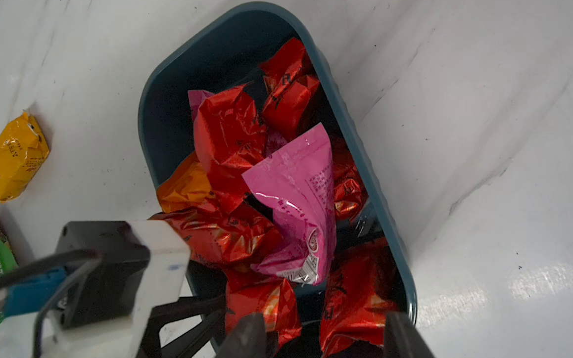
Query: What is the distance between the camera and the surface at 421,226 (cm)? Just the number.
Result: 25
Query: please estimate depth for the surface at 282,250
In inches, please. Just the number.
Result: 9
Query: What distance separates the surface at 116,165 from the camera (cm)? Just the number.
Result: 40
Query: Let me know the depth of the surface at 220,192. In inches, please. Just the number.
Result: 9
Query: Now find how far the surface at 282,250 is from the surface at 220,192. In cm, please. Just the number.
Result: 6
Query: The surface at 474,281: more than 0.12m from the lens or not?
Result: yes
